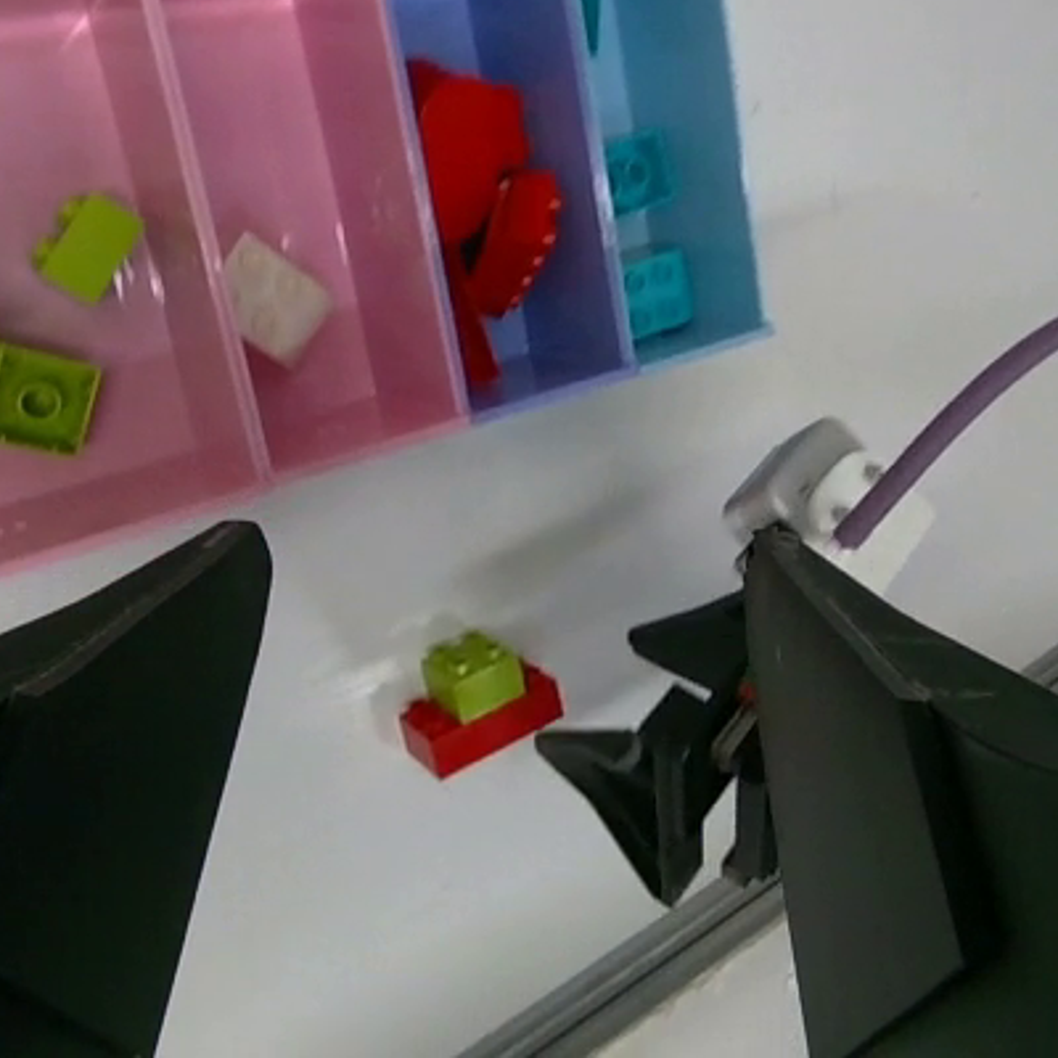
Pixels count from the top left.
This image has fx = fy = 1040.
Operator: From the image, estimate how long the small yellow-green lego at [96, 236] really is. (Unit: millimetres) Leave out the unit.
Robot: 33
Operator: What's the z-distance of the red lego at [443, 741] from the camera (millimetres)? Leave out the unit.
Robot: 426
Operator: What's the distance from my viewpoint to the small yellow-green lego at [96, 236] (millimetres)? Leave out the unit.
Robot: 331
